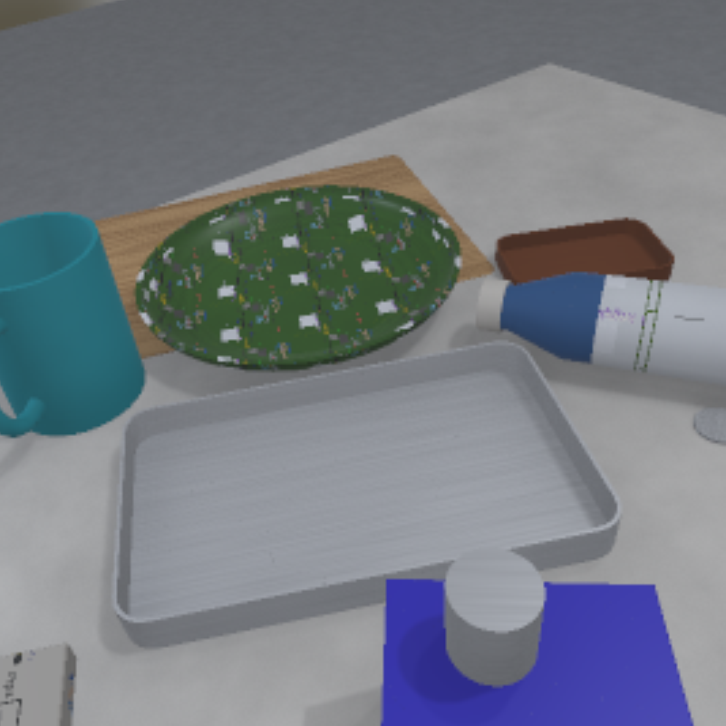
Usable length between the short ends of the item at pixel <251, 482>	8 in
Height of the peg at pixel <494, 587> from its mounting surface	1 in
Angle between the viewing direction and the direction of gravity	51 deg
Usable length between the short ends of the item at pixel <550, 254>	4 in
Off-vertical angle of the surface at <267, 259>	89 deg
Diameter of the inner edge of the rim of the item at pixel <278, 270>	8 in
